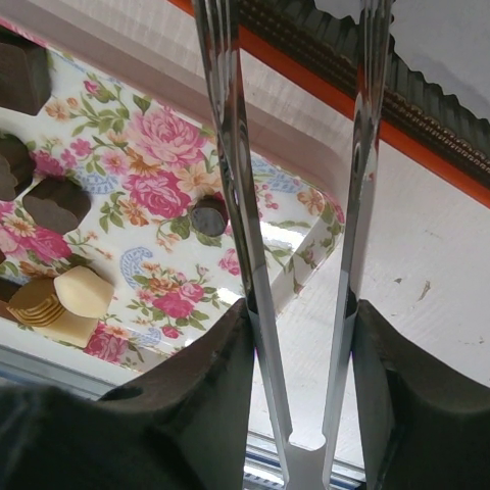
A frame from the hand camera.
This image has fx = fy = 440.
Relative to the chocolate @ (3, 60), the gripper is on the right.
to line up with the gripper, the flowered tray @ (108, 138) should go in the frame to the right.
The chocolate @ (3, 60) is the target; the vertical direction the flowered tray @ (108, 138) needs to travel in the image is up.
